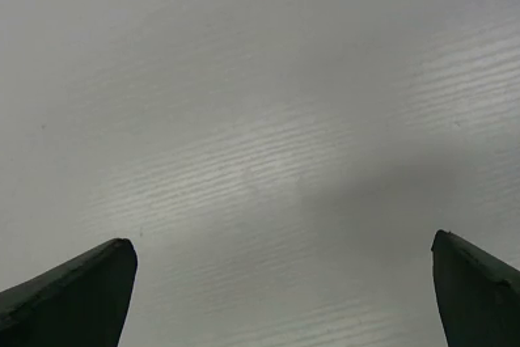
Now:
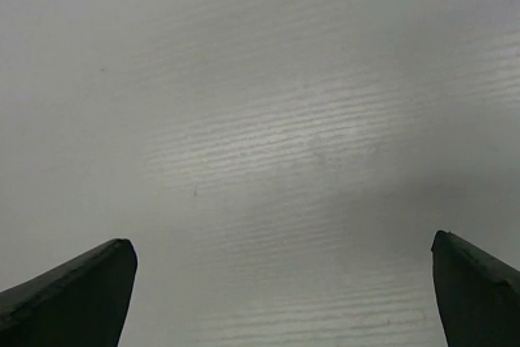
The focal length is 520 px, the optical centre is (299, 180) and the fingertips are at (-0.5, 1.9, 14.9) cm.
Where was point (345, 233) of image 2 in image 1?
[282, 255]
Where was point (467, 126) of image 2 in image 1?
[378, 149]
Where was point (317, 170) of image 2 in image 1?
[252, 201]
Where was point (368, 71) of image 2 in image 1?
[288, 108]
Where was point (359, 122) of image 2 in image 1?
[284, 154]
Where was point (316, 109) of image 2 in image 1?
[245, 146]
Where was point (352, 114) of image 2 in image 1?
[278, 148]
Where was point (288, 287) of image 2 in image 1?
[236, 310]
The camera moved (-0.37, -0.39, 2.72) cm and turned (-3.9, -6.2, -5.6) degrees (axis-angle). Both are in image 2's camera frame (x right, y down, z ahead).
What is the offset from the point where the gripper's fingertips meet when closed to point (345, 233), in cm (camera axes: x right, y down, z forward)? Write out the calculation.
Match in image 1: (282, 255)
Lens distortion: small
Without the rotation = (282, 255) rotated by (3.9, 6.2, 5.6) degrees = (333, 220)
Disparity in y = 220 - 233 = -13 px
Pixels from centre = 220 - 180 = 40 px
Depth = (focal length * move down - pixels from centre * move ahead) / disparity = (520 * (-0.39) - 40 * 2.72) / (-13) = (-202.8 - 108.8) / (-13) = -311.6 / (-13) = 24.0 cm
Right of the camera = (x - centre x) * depth / focal length = (345 - 299) * 24.0 / 520 = 2.1 cm
Down from the camera = (y - centre y) * depth / focal length = (233 - 180) * 24.0 / 520 = 2.4 cm
Offset = (right, down, depth) - fingertips = (2.1, 2.4, 24.0) - (-0.5, 1.9, 14.9) = (2.6, 0.5, 9.1) cm
Is that point where the fingertips would close? no
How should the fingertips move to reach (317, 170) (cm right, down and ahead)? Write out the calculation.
Match in image 1: (252, 201)
Lens distortion: small
Without the rotation = (252, 201) rotated by (3.9, 6.2, 5.6) degrees = (308, 164)
Disparity in x = 308 - 317 = -9 px, too small to triangulate
Depth: about 23.9 cm
Right of the camera = (x - centre x) * depth / focal length = (317 - 299) * 23.9 / 520 = 0.8 cm
Down from the camera = (y - centre y) * depth / focal length = (170 - 180) * 23.9 / 520 = -0.5 cm
Offset = (right, down, depth) - fingertips = (0.8, -0.5, 23.9) - (-0.5, 1.9, 14.9) = (1.3, -2.4, 9.0) cm
Is that point where the fingertips would close? no
